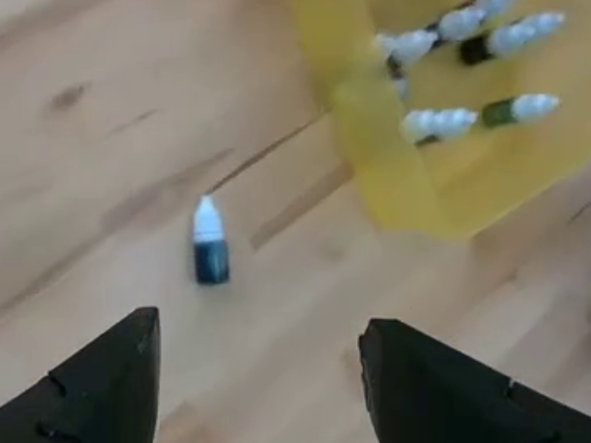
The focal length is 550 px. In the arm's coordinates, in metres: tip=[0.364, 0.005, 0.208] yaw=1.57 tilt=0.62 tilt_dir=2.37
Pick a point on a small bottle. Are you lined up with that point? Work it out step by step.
Small bottle: pixel (524, 108)
Spot straight below the gripper: (74, 303)
Error right in the image ≈ 0.282 m
Error up in the image ≈ 0.127 m
Image right, in the arm's axes = (cos(yaw), sin(yaw)) = (cos(1.57), sin(1.57)) = (0.001, 1.000)
Image up, in the arm's axes = (-sin(yaw), cos(yaw)) = (-1.000, 0.001)
Move = error right × image right + error up × image up = 0.282 × (0.001, 1.000) + 0.127 × (-1.000, 0.001) = (-0.127, 0.282) m
Goal = tip + move = (0.364, 0.005) + (-0.127, 0.282) = (0.237, 0.287) m
Distance to move = √((-0.127)² + 0.282²) = 0.309 m
Lined up (within 0.02 m)? 0.309 ≥ 0.02, so no
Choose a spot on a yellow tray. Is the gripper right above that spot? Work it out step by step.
Yellow tray: pixel (469, 170)
Spot straight below the gripper: (74, 303)
Error right in the image ≈ 0.271 m
Error up in the image ≈ 0.091 m
Image right, in the arm's axes = (cos(yaw), sin(yaw)) = (cos(1.57), sin(1.57)) = (0.001, 1.000)
Image up, in the arm's axes = (-sin(yaw), cos(yaw)) = (-1.000, 0.001)
Move = error right × image right + error up × image up = 0.271 × (0.001, 1.000) + 0.091 × (-1.000, 0.001) = (-0.091, 0.271) m
Goal = tip + move = (0.364, 0.005) + (-0.091, 0.271) = (0.273, 0.276) m
Distance to move = √((-0.091)² + 0.271²) = 0.286 m
Lined up (within 0.02 m)? 0.286 ≥ 0.02, so no
